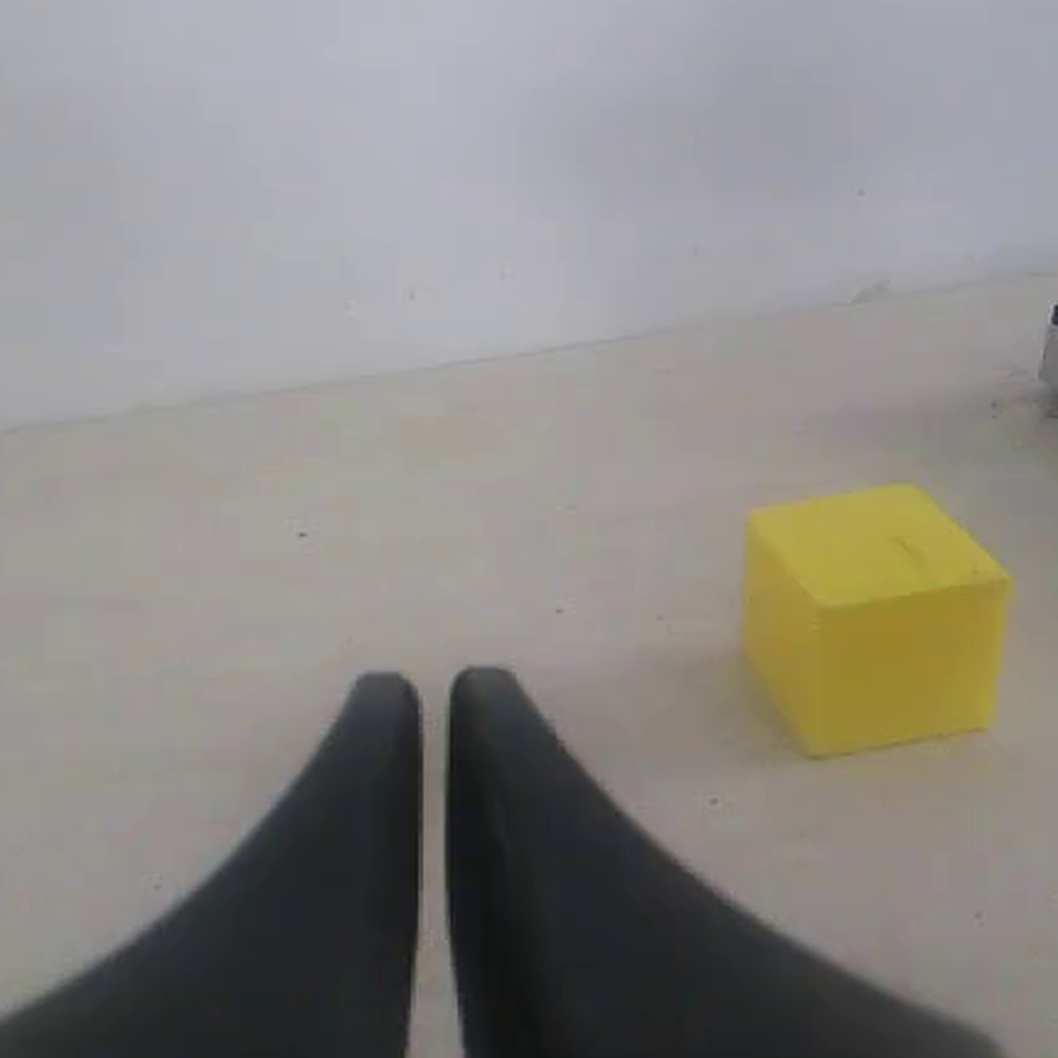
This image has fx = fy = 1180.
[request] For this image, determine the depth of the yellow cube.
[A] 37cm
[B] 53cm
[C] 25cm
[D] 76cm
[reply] [A]
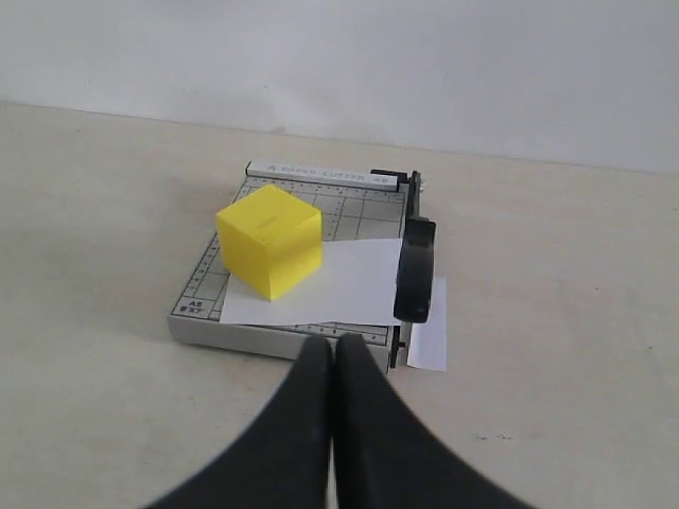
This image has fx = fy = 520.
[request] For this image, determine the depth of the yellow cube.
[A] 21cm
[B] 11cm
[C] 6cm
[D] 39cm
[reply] [D]
